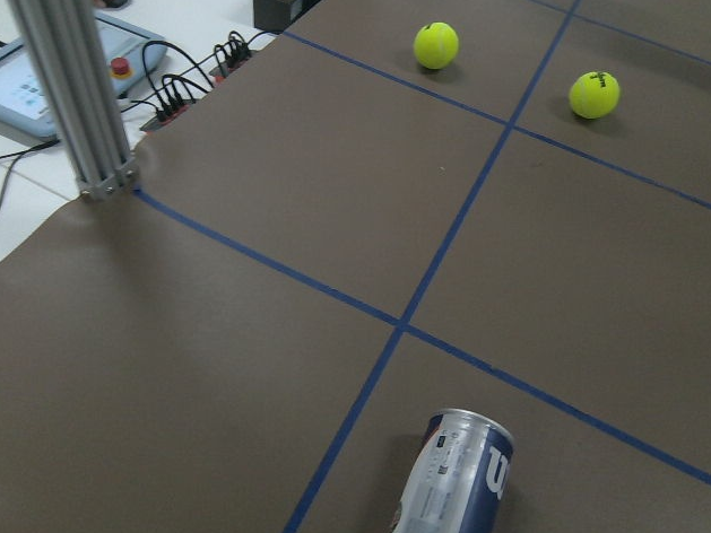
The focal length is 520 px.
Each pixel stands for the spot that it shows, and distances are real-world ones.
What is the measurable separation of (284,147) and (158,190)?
17.1 centimetres

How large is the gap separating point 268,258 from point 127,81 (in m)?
0.479

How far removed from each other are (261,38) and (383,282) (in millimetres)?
664

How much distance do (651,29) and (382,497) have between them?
1.021m

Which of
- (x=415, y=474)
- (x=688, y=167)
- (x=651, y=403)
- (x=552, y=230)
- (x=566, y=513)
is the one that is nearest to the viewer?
(x=415, y=474)

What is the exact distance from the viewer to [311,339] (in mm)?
537

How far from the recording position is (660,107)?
85.6cm

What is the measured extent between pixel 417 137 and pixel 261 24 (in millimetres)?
486

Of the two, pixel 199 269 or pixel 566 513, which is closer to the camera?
pixel 566 513

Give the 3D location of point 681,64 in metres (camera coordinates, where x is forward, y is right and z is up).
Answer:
(0.945, 0.589, 0.365)

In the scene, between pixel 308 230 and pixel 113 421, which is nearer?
pixel 113 421

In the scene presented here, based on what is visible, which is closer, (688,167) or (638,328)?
(638,328)

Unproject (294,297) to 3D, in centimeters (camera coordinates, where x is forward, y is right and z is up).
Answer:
(56.4, -6.6, -3.3)

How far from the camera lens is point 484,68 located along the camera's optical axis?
86.4 centimetres

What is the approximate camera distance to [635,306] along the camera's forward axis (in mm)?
609

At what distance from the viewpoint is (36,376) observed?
48.2cm

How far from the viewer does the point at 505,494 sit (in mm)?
469

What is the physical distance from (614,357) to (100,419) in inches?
20.38

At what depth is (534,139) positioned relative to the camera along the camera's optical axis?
0.769m

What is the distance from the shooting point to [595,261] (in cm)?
64.3

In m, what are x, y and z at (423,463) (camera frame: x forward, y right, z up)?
(0.420, 0.054, -0.158)

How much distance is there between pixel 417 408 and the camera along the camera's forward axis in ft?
1.663

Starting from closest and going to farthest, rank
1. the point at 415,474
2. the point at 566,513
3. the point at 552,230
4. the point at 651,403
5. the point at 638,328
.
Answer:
the point at 415,474
the point at 566,513
the point at 651,403
the point at 638,328
the point at 552,230
